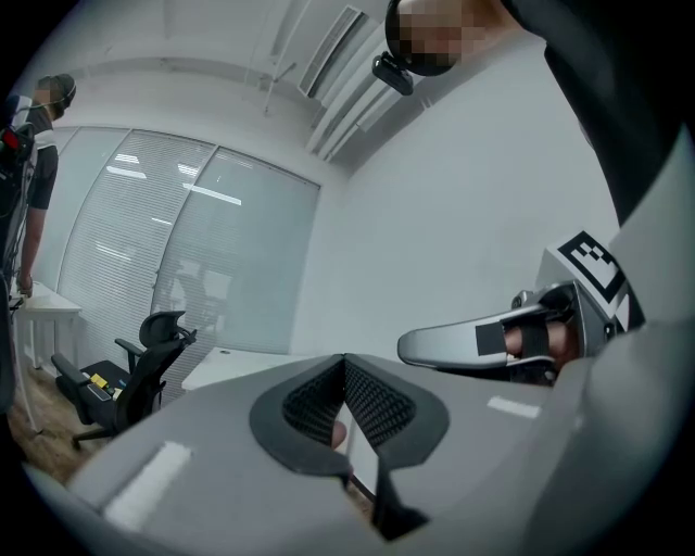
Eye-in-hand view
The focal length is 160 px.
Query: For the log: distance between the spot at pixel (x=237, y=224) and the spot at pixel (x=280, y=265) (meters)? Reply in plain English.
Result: The Euclidean distance from the spot at pixel (x=237, y=224) to the spot at pixel (x=280, y=265) measures 0.487 m.
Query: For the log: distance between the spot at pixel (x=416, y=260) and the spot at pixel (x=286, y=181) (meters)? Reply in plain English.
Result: The Euclidean distance from the spot at pixel (x=416, y=260) to the spot at pixel (x=286, y=181) measures 1.386 m.
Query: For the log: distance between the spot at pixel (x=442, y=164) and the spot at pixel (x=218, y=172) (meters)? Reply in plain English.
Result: The Euclidean distance from the spot at pixel (x=442, y=164) to the spot at pixel (x=218, y=172) measures 1.720 m.
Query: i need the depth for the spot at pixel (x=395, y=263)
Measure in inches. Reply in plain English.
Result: Seen from the camera, the spot at pixel (x=395, y=263) lies at a depth of 37.1 in.
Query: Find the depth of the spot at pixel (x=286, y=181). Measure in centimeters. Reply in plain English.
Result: The spot at pixel (x=286, y=181) has a depth from the camera of 140.6 cm.
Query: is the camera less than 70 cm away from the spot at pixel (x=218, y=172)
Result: No
